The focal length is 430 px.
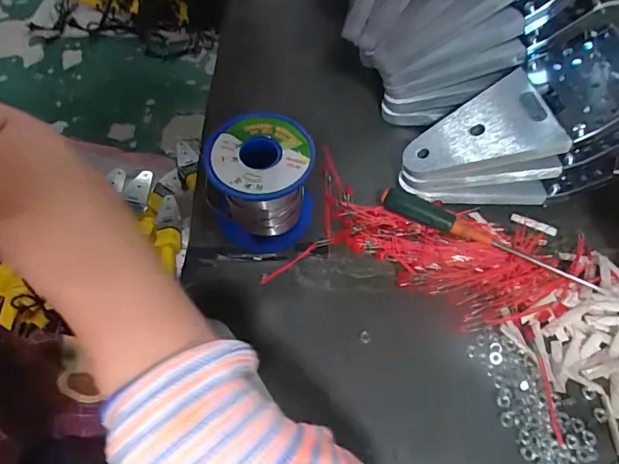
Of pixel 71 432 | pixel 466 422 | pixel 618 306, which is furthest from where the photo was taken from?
pixel 71 432

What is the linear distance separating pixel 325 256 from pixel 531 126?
15.3cm

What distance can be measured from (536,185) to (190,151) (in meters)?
1.226

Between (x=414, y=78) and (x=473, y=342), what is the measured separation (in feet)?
0.628

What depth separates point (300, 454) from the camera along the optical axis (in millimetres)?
150

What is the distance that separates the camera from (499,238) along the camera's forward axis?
0.292m

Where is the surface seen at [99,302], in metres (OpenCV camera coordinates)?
(-0.109, 0.037, 0.225)

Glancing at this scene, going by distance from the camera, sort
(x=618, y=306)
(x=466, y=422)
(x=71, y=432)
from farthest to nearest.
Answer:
(x=71, y=432)
(x=618, y=306)
(x=466, y=422)

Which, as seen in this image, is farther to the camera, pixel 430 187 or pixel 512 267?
pixel 430 187

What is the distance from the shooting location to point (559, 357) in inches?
10.04

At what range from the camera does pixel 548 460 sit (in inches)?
8.97

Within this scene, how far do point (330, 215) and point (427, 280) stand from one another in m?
0.079

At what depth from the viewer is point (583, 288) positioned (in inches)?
10.72

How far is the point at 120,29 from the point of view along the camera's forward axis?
2015 mm

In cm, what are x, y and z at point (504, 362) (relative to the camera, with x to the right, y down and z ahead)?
(11.4, 7.6, 25.3)

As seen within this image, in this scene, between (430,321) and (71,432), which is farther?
(71,432)

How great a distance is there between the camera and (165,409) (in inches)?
5.63

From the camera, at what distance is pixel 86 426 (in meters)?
0.302

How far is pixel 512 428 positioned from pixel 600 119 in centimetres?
18.3

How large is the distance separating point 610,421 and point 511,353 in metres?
0.059

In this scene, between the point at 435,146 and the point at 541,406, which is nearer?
the point at 541,406

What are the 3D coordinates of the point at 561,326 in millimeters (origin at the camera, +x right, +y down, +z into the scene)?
(153, 57, 263)

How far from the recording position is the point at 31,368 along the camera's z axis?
0.283 meters
